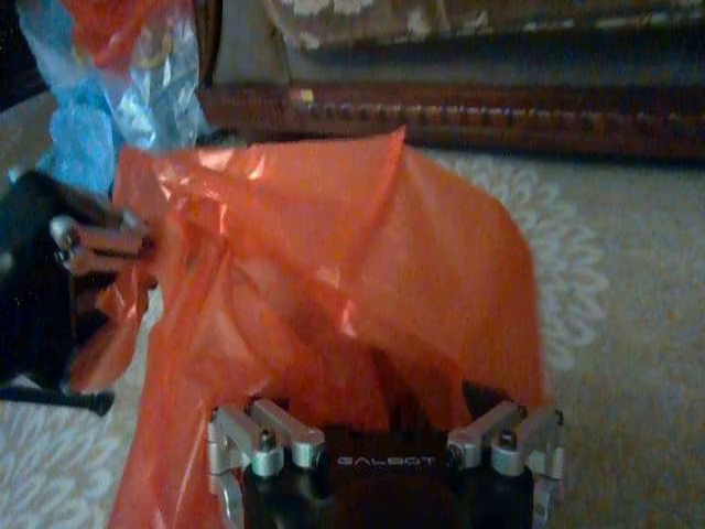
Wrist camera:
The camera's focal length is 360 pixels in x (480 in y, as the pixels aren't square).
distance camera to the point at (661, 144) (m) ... 0.580
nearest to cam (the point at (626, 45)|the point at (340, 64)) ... point at (626, 45)
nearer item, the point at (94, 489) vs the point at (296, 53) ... point at (94, 489)
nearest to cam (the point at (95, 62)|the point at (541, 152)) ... point at (541, 152)
